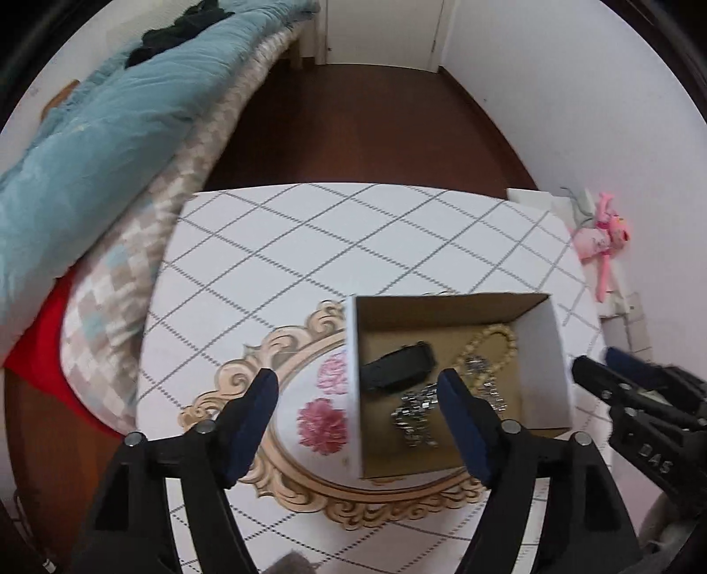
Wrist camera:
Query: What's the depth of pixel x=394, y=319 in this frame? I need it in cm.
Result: About 21.7 centimetres
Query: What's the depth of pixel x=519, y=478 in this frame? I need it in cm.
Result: About 5.0 centimetres
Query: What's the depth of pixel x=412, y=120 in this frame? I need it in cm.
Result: About 112.6 centimetres
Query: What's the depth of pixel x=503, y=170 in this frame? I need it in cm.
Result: About 104.0 centimetres
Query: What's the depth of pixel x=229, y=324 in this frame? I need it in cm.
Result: About 23.6 centimetres
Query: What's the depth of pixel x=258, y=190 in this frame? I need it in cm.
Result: About 30.1 centimetres
